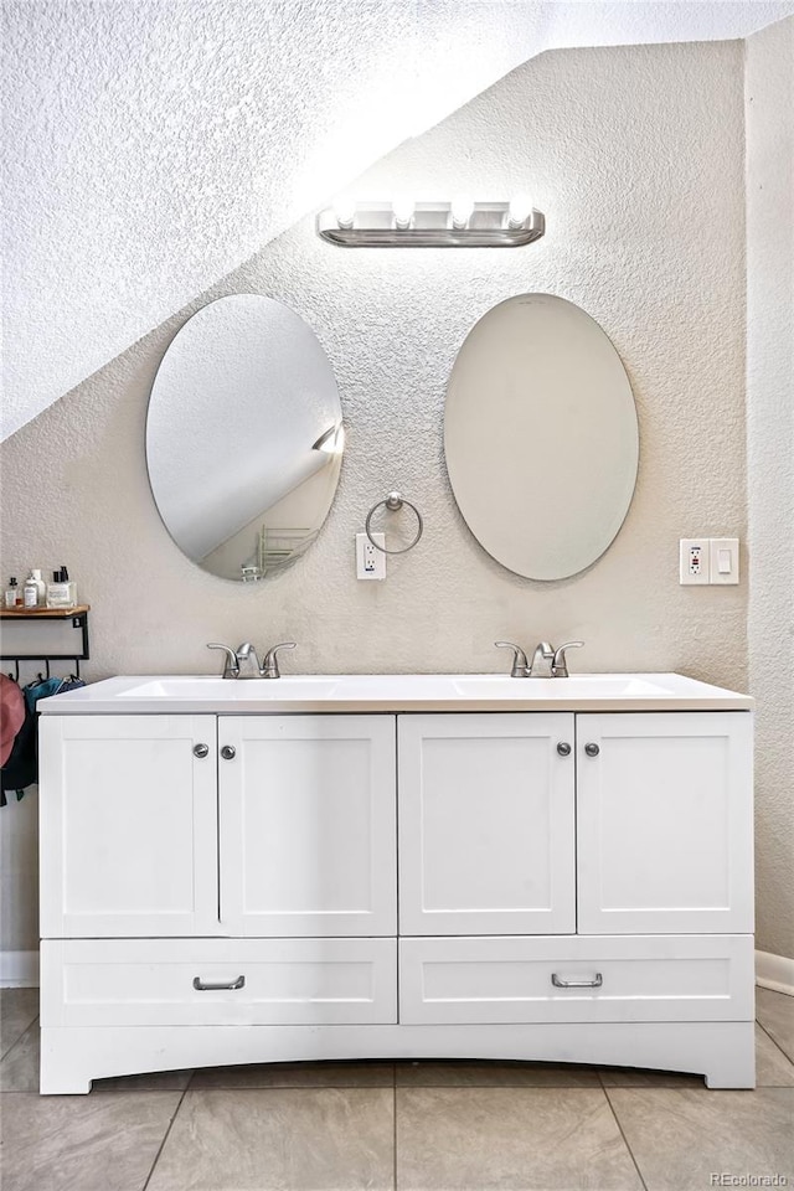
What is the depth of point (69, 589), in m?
2.221
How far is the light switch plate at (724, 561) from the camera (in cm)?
223.2
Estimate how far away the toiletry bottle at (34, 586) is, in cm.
220.5
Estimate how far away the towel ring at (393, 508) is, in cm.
222.9
